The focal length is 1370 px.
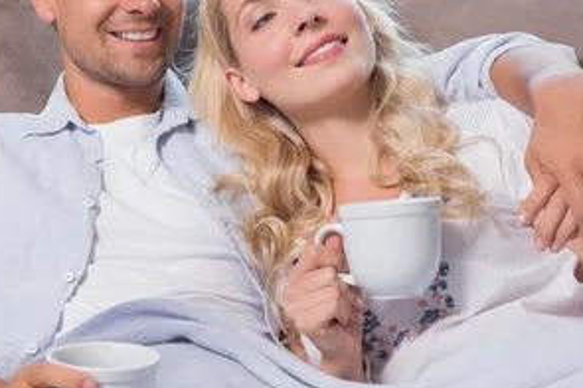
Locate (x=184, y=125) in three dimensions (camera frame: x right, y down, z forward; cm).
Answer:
(-14, -9, 186)

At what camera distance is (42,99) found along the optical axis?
1.94 meters

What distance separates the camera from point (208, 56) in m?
1.84

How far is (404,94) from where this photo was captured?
1.72m

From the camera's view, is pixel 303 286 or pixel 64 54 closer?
pixel 303 286

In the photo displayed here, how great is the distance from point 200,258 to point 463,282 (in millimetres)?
324

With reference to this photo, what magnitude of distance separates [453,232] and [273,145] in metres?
0.30

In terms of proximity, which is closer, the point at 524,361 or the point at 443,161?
the point at 524,361

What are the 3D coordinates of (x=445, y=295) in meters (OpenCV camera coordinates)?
(0.18, 0.12, 1.58)

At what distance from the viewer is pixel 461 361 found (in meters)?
1.38

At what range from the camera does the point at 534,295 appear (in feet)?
5.16

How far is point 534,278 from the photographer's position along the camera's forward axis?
5.18 ft

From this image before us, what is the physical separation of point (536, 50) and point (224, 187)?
0.43 m

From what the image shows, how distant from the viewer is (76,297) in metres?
1.64

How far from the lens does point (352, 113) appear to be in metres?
1.75

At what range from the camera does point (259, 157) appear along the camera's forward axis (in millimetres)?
1777

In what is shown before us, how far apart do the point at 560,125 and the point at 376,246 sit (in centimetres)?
25

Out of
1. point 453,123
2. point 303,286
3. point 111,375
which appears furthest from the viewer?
point 453,123

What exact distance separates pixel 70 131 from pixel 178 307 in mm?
394

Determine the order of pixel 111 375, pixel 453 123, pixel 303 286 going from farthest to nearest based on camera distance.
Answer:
pixel 453 123, pixel 303 286, pixel 111 375

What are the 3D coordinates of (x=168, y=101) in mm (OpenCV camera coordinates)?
(-169, -127, 1895)

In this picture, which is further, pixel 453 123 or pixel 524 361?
pixel 453 123

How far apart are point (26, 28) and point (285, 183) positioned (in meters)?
0.49
